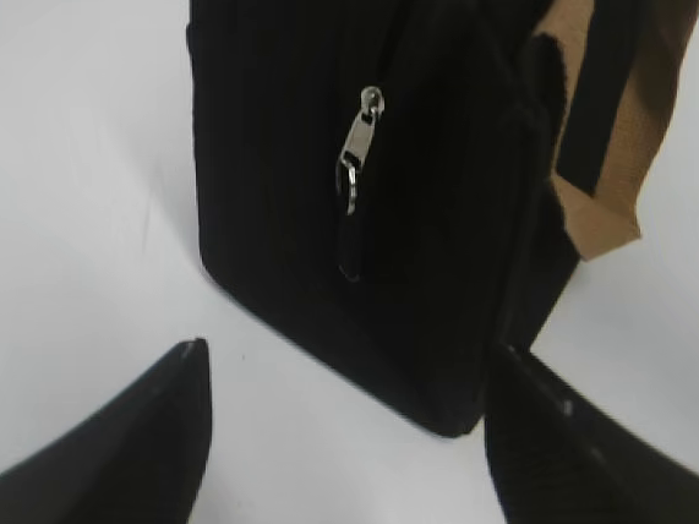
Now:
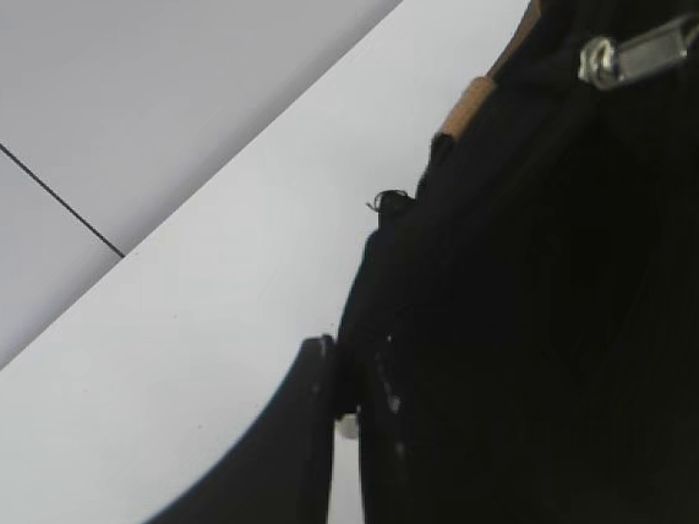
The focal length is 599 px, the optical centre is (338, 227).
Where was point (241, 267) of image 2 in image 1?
[105, 32]
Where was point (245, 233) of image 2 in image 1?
[120, 0]
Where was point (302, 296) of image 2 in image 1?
[162, 80]
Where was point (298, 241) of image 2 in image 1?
[174, 27]
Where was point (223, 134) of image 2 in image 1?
out of view
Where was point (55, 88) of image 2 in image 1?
out of view
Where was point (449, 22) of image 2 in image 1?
out of view
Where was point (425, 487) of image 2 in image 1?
on the gripper
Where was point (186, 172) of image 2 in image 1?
out of view
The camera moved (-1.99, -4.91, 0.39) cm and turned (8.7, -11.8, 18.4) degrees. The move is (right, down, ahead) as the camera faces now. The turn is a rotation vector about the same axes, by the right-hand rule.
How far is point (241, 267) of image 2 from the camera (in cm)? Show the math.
In image 1: (105, 32)
Lens distortion: small
Without the rotation = (105, 32) rotated by (-8.7, 11.8, -18.4) degrees = (210, 193)
Shift in y = 193 - 267 = -74 px
Pixels from centre = 193 - 227 = -34 px
Depth = (focal length × move down - pixels from centre × move ahead) / shift = (599 × (-4.91) - (-34) × 0.39) / (-74) = (-2941.09 - (-13.26)) / (-74) = -2927.83 / (-74) = 39.6 cm
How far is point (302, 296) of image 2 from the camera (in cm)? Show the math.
In image 1: (162, 80)
Lens distortion: small
Without the rotation = (162, 80) rotated by (-8.7, 11.8, -18.4) degrees = (270, 216)
Shift in y = 216 - 296 = -80 px
Pixels from centre = 216 - 227 = -11 px
Depth = (focal length × move down - pixels from centre × move ahead) / shift = (599 × (-4.91) - (-11) × 0.39) / (-80) = (-2941.09 - (-4.29)) / (-80) = -2936.8 / (-80) = 36.7 cm
